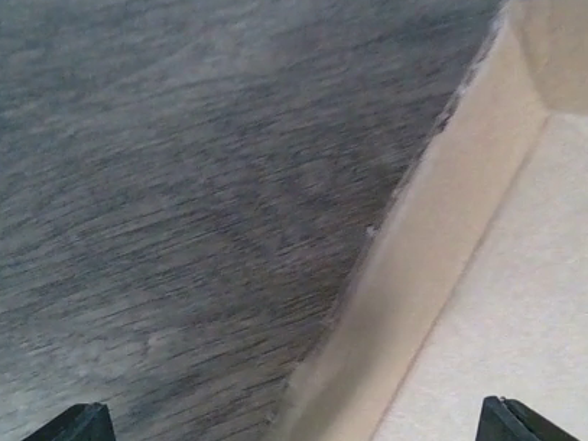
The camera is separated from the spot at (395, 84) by 15 centimetres.
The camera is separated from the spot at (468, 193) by 14 centimetres.
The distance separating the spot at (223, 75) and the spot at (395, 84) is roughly 4 centimetres.
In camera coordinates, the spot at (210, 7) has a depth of 14 centimetres.
